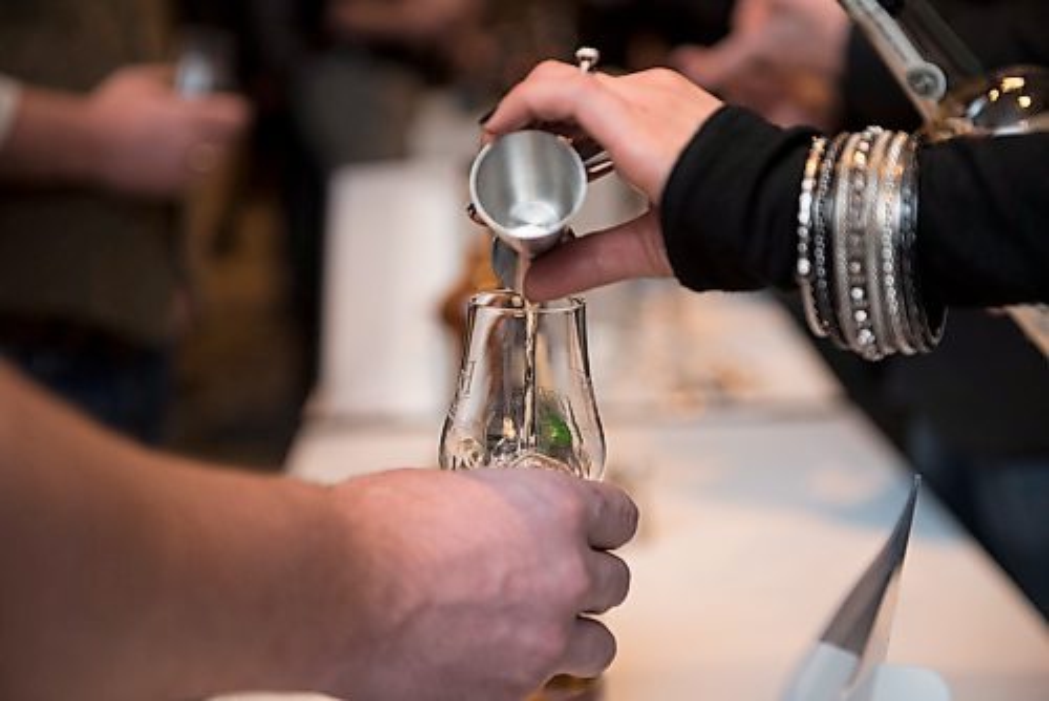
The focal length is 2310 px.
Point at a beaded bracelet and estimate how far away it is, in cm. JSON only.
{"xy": [863, 244], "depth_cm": 71.5}
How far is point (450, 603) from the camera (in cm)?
64.9
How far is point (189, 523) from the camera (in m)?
0.59
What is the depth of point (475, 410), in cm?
76.6
